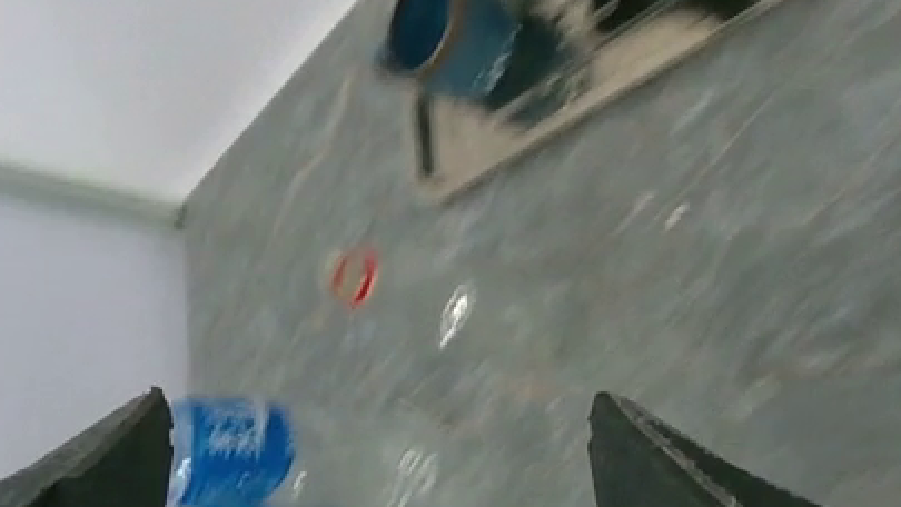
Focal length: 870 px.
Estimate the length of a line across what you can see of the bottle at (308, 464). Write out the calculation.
Real size: about 7.9 cm
Endpoints: (307, 505), (311, 408)
Size in the image = sqrt((311 - 307)^2 + (505 - 408)^2) = 97 px
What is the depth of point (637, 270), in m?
0.47
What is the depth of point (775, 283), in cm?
40.5
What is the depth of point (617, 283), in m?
0.48
